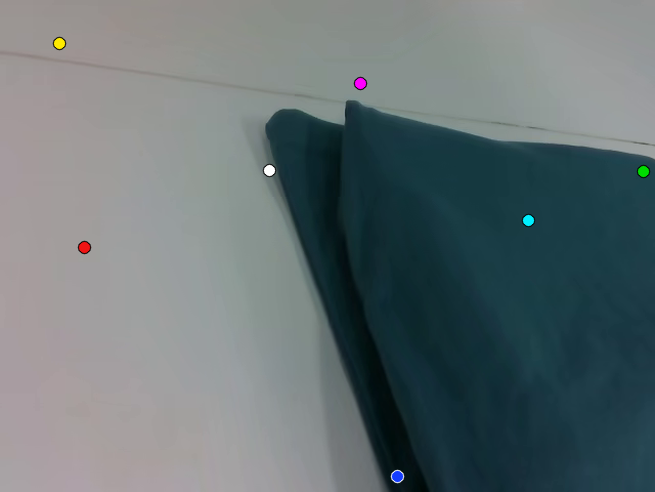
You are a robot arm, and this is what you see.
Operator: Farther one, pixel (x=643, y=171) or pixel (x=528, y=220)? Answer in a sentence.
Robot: Pixel (x=643, y=171) is deeper.
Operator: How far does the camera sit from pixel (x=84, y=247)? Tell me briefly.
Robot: 234 mm from the camera.
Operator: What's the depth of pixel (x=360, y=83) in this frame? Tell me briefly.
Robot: 385 mm from the camera.
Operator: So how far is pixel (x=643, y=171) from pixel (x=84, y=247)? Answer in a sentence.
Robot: The distance is about 368 mm.
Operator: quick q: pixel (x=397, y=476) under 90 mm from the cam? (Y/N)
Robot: N
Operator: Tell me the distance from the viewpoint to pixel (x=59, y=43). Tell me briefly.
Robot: About 307 mm.
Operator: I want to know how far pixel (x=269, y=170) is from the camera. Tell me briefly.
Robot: 300 mm.
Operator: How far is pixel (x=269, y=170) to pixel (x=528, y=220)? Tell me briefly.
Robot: 142 mm or so.
